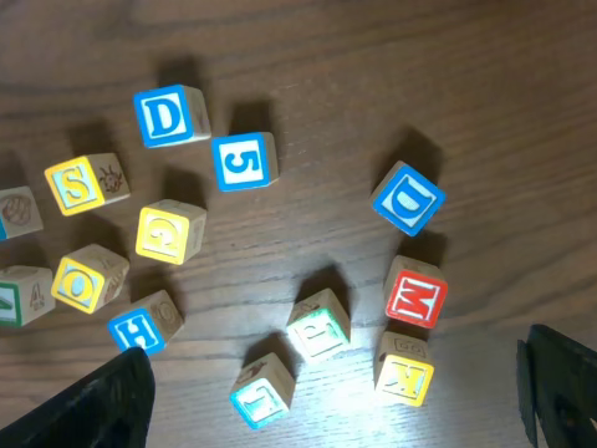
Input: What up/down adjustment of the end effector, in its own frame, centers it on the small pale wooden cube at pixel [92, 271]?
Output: 6.0 centimeters down
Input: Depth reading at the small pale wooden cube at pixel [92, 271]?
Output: About 24.9 centimeters
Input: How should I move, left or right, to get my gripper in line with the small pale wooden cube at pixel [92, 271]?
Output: Left
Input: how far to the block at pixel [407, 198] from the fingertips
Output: About 14.5 centimeters
